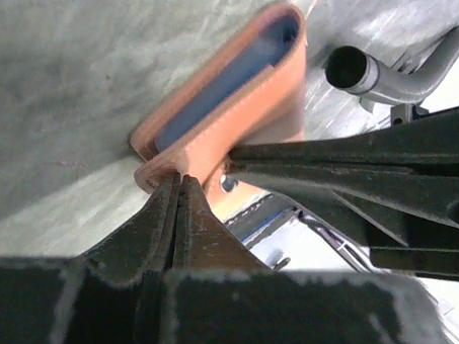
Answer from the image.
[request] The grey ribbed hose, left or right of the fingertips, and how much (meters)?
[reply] 0.091 m to the right
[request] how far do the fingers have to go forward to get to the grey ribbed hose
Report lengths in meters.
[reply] 0.092 m
